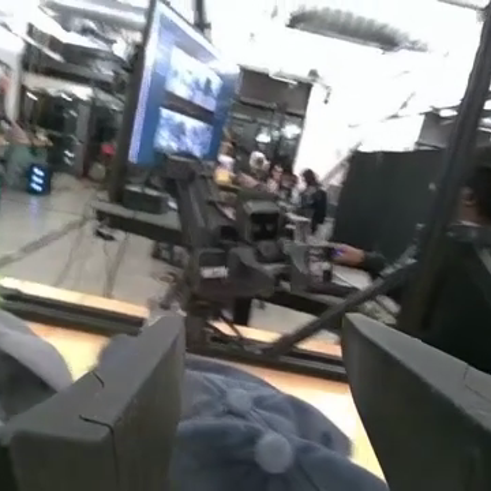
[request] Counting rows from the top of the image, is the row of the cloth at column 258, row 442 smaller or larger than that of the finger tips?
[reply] Larger.
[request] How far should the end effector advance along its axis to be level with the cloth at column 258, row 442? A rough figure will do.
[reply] Around 5 centimeters.
